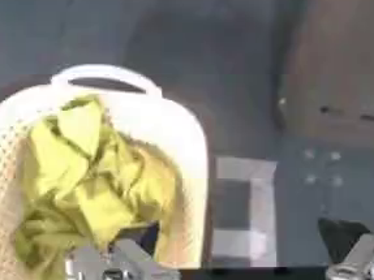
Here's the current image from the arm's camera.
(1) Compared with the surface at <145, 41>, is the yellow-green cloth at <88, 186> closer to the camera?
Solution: Yes
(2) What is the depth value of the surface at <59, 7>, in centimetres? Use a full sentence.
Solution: Seen from the camera, the surface at <59, 7> lies at a depth of 87.2 centimetres.
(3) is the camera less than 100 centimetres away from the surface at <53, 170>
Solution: Yes
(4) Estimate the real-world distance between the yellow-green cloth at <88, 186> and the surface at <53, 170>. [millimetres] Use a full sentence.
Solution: The straight-line distance between the yellow-green cloth at <88, 186> and the surface at <53, 170> is 49 millimetres.
